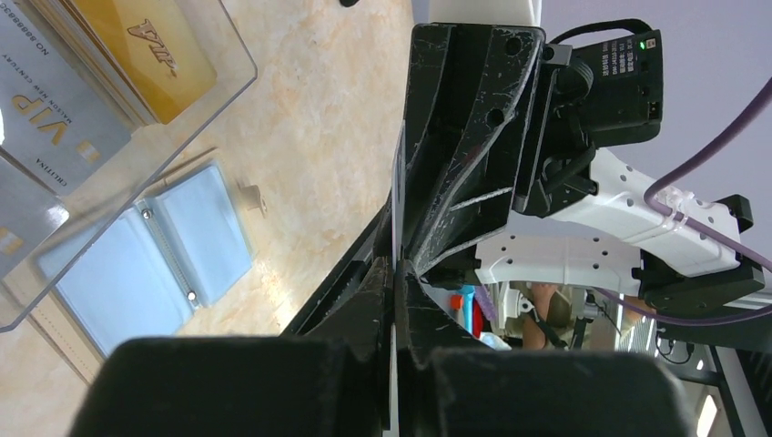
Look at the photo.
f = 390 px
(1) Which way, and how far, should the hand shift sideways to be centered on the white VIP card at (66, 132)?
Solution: left by 17.8cm
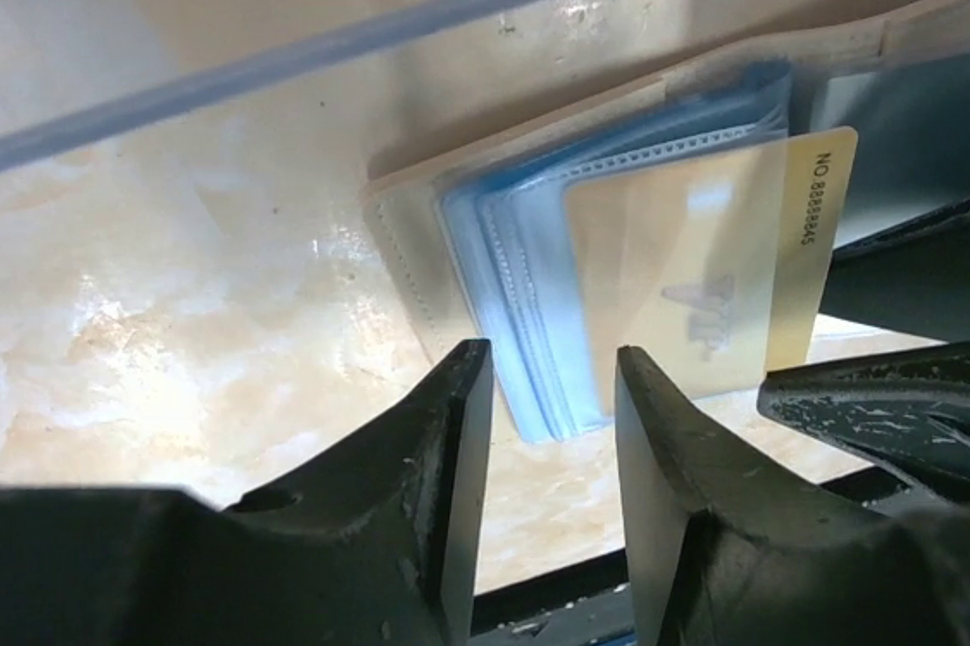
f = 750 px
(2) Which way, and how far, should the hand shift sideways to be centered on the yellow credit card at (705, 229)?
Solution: right by 3.1cm
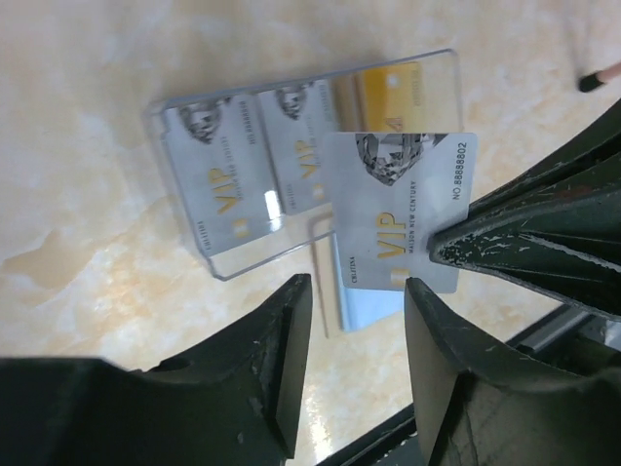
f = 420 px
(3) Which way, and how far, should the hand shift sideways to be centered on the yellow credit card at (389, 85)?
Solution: right by 2.3cm
